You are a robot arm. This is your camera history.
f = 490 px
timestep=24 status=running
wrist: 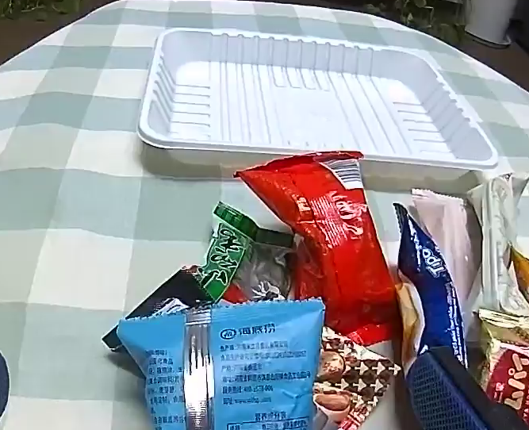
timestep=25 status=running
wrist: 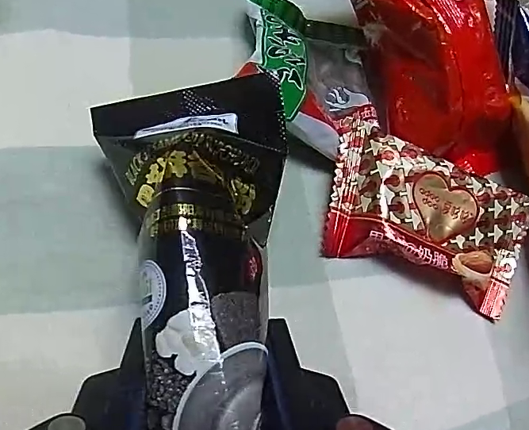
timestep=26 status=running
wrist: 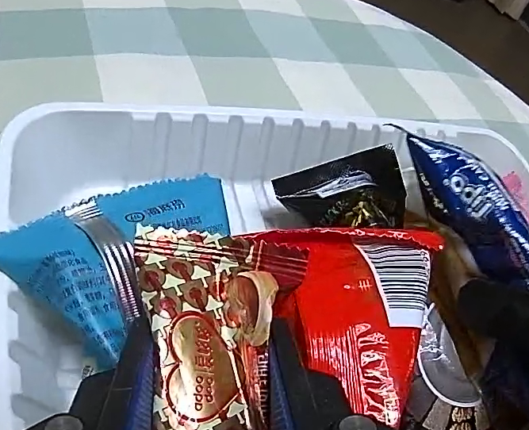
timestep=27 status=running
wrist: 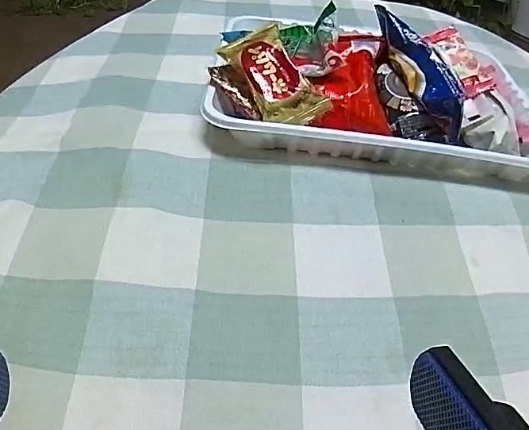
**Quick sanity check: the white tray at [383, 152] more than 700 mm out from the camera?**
No

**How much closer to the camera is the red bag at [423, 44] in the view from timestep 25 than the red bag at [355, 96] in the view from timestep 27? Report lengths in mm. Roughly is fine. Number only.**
177

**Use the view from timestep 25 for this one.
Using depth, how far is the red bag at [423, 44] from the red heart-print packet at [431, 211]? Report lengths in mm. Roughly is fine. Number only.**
57

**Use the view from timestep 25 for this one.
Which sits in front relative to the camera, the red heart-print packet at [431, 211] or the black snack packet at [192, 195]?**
black snack packet

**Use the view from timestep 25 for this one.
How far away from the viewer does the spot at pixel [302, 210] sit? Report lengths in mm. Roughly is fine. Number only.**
153

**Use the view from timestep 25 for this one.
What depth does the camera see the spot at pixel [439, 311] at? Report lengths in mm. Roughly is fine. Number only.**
147

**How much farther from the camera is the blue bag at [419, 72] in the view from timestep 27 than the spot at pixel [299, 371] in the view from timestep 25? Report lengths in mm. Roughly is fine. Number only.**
249

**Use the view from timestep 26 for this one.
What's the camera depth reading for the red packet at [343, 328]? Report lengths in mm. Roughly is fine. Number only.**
123

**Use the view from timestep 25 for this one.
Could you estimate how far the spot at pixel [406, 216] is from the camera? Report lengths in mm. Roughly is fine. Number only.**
147

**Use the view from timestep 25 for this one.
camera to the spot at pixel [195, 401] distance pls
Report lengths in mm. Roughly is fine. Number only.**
88

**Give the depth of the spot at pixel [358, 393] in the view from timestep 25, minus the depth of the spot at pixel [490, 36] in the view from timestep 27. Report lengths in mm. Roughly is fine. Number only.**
-435

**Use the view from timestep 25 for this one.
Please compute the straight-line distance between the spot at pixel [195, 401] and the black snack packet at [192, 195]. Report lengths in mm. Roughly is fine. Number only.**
47

